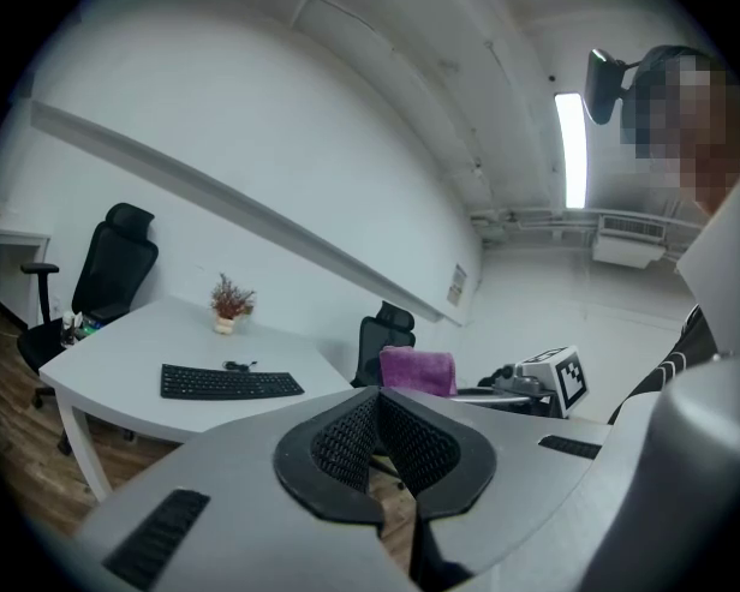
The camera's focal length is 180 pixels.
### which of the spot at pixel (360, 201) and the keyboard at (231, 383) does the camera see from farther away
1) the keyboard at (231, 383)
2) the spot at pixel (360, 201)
2

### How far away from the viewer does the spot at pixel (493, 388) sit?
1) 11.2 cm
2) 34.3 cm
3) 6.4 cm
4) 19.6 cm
4

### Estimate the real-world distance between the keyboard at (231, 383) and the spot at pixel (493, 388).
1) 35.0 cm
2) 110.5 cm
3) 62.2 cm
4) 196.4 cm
3

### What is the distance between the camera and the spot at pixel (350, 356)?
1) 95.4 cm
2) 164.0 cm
2

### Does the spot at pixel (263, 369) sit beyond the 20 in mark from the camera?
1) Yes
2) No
1

